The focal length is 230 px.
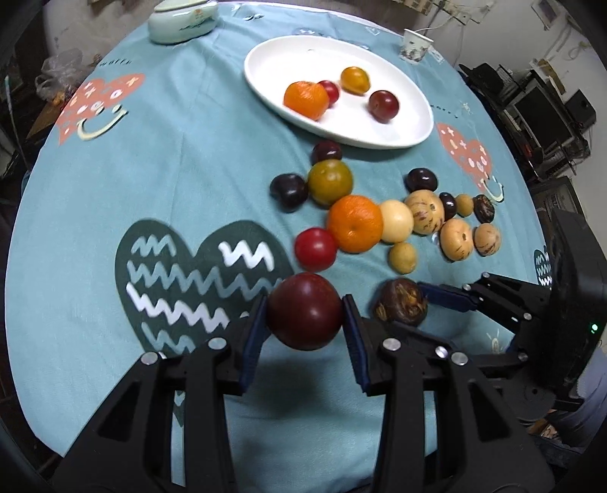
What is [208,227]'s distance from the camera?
168 millimetres

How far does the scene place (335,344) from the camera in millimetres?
162

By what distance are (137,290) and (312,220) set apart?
152 mm

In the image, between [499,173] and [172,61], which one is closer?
[172,61]

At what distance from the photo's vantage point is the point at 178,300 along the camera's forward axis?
0.146 m

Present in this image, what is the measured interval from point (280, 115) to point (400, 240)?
0.163 meters

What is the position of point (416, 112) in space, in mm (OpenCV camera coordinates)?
(160, -182, 267)

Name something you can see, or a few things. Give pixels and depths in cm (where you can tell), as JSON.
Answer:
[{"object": "white plate", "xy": [398, 138]}, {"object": "dark red plum", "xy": [304, 310], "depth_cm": 10.3}]

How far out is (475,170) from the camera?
295mm

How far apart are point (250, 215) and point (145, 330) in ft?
0.400

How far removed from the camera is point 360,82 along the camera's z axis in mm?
241

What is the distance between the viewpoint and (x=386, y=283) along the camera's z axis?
0.578ft

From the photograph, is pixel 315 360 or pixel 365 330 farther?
pixel 315 360

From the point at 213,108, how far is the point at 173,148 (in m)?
0.066

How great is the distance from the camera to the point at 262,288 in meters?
0.162

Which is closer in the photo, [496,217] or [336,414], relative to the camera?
[336,414]

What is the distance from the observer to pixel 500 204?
29.0cm

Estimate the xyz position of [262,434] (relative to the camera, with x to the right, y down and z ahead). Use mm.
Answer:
(-30, 144, 126)
